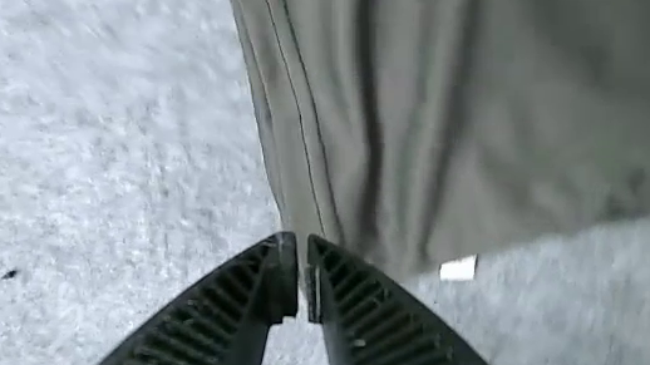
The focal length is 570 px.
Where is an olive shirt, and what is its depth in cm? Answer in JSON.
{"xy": [497, 50], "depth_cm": 22.7}
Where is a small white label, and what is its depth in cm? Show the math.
Position in the image: (458, 266)
Edges: (439, 268), (474, 268)
Apparent size = 474 − 439 = 35 px
Real size ≈ 1.5 cm
Distance from the camera = focal length × real size / apparent size = 570 × 1.5 / 35 = 24.4 cm
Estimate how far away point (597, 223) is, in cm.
23.3
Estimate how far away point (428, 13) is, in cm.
22.7
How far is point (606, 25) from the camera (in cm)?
22.2
